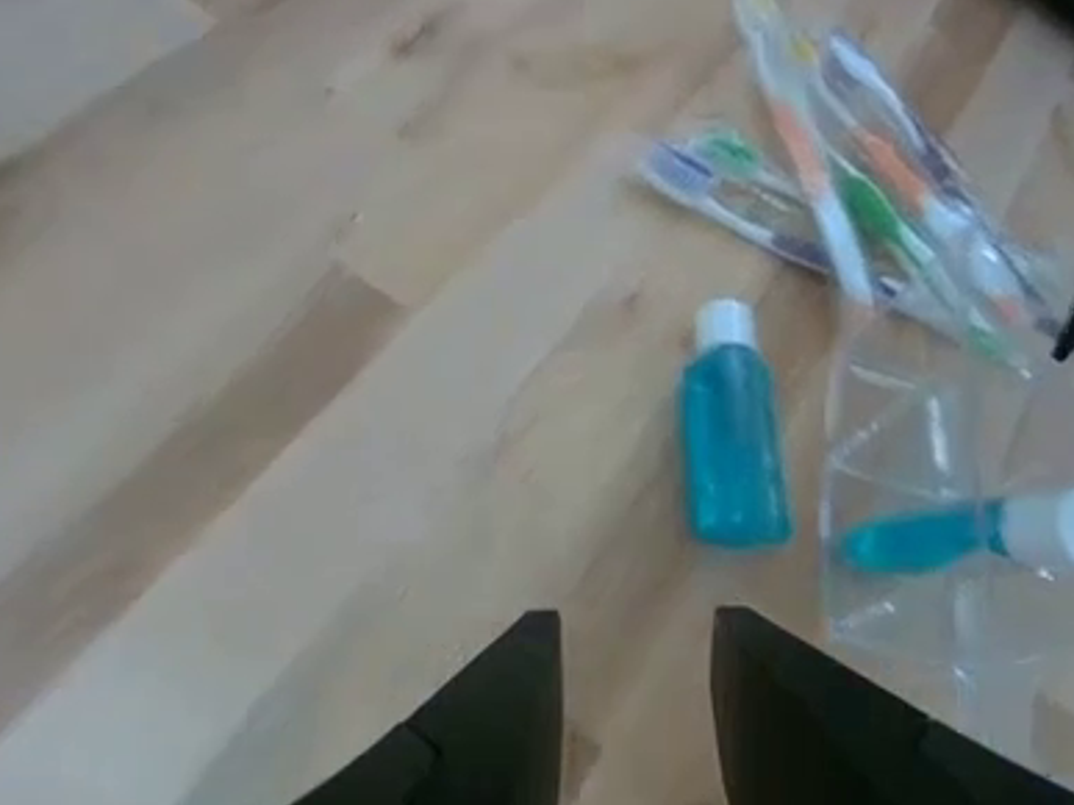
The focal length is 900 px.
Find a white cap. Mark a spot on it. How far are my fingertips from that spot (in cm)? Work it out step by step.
Where the fingertips would meet: pixel (647, 643), depth ≈ 11.0 cm
White cap: pixel (1067, 523), depth ≈ 23.3 cm
Ahead = object depth − fingertip depth = 23.3 − 11.0 = 12.3 cm
Right of the fingertips ≈ 12.1 cm
Down from the fingertips ≈ -0.9 cm
Straight-line distance = √(ahead² + right² + down²) = √(12.3² + 12.1² + (-0.9)²) = 17.3 cm
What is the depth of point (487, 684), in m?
0.082
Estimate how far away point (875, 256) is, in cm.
39.4
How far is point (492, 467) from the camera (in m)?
0.294
